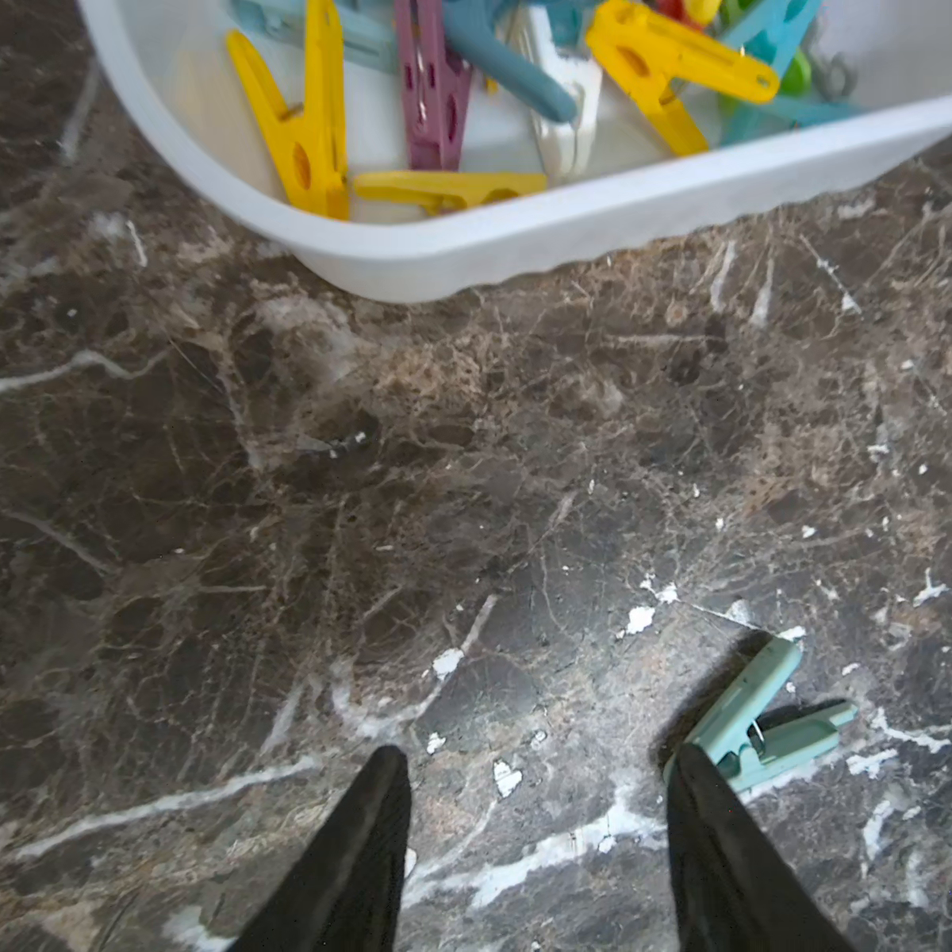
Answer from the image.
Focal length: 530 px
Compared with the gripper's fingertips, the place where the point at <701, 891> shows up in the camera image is lower.
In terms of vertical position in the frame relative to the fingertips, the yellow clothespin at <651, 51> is further up.
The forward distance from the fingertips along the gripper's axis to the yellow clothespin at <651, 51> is 4.8 in.
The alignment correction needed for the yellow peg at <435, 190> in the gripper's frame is 1.1 in left and 3.4 in up.
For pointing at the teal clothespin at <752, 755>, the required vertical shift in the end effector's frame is down.
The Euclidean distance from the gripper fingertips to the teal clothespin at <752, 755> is 4.1 in.
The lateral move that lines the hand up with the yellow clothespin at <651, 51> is 1.3 in right.
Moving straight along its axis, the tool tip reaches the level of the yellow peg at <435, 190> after 4.1 in.
